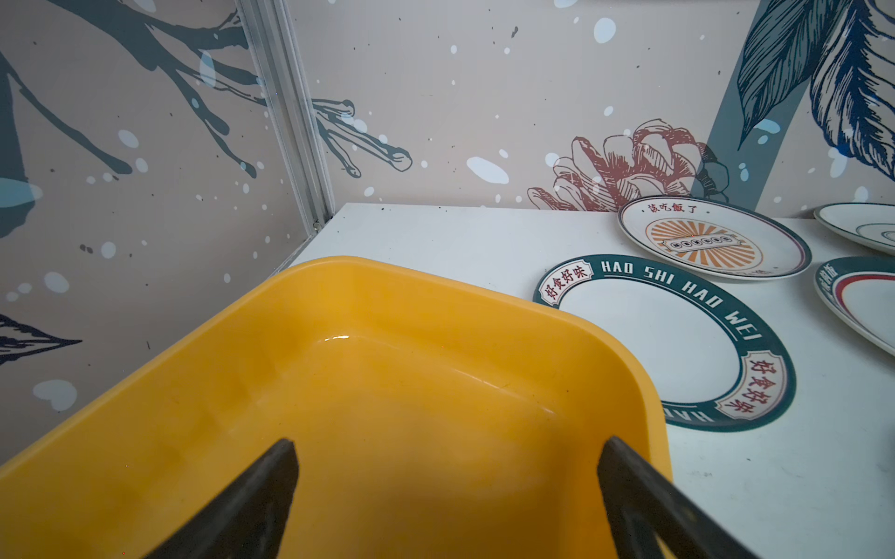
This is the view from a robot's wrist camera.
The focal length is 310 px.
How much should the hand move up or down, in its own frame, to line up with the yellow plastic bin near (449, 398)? 8.2 centimeters down
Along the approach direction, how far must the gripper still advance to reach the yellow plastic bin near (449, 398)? 9.6 centimeters
